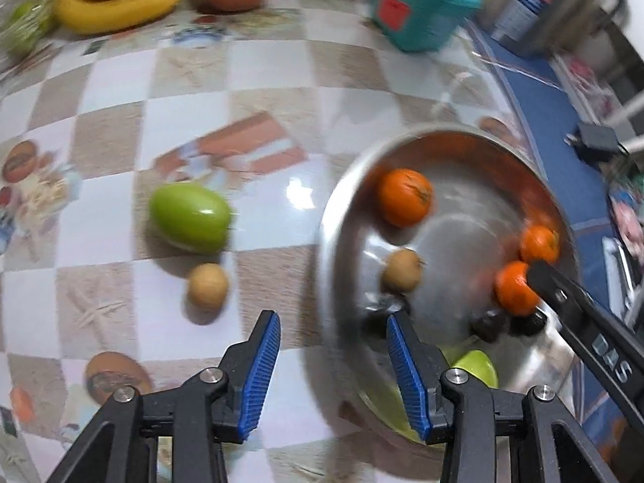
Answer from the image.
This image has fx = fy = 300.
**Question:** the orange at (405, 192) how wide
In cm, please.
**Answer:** ~3.4 cm

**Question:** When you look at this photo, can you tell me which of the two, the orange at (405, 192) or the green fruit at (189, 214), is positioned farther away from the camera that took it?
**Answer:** the orange

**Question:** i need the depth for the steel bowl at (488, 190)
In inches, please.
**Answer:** ~9.0 in

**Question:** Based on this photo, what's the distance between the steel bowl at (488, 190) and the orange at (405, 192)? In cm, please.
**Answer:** ~10.3 cm

